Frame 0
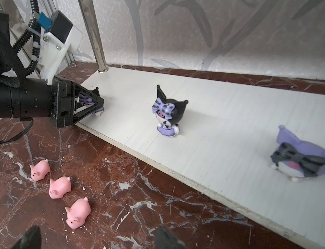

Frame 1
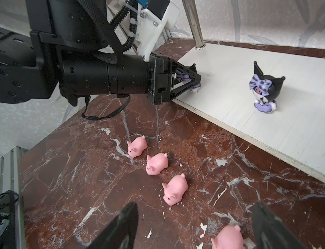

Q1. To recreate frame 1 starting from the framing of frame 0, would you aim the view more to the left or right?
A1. left

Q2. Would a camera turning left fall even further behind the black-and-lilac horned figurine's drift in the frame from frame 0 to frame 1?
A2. yes

